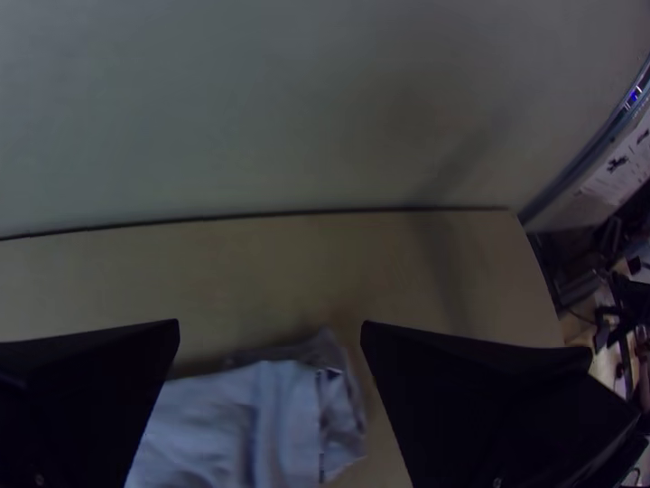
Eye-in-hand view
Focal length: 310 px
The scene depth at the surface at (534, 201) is 0.784 metres.
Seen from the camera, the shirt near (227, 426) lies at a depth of 0.320 metres.
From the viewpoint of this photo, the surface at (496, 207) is 0.748 metres away.
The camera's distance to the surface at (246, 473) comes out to 0.297 metres.
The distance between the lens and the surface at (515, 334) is 0.563 metres.
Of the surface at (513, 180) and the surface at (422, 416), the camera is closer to the surface at (422, 416).
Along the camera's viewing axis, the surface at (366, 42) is 0.288 metres out.
